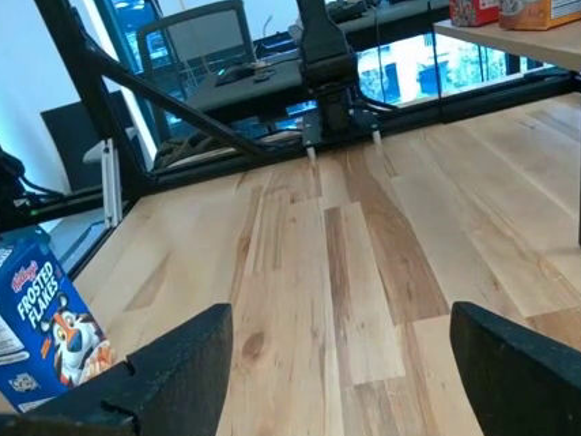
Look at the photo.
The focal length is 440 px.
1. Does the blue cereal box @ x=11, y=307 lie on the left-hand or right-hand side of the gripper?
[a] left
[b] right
[a] left
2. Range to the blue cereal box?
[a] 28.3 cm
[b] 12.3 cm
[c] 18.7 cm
[a] 28.3 cm
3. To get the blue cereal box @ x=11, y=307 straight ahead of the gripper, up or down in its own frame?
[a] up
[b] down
[b] down
